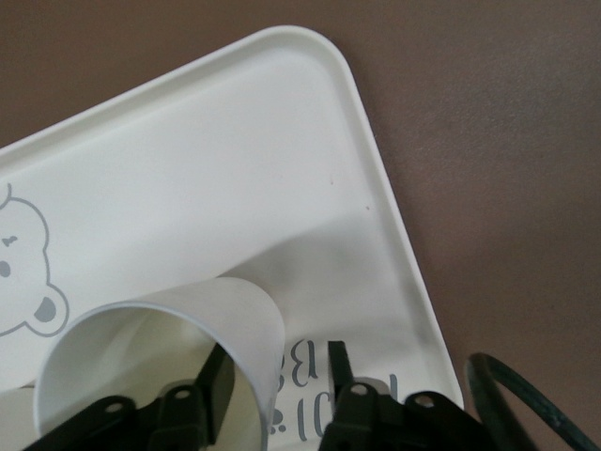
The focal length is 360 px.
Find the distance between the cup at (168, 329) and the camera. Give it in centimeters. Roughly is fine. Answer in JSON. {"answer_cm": 18}
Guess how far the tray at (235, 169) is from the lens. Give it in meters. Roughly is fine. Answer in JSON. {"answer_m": 0.19}
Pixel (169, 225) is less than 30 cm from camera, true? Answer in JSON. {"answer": true}
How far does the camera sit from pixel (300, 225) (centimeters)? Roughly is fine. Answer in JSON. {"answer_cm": 18}
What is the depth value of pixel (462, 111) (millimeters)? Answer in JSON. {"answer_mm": 172}
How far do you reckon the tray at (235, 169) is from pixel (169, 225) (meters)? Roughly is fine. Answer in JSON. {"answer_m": 0.05}
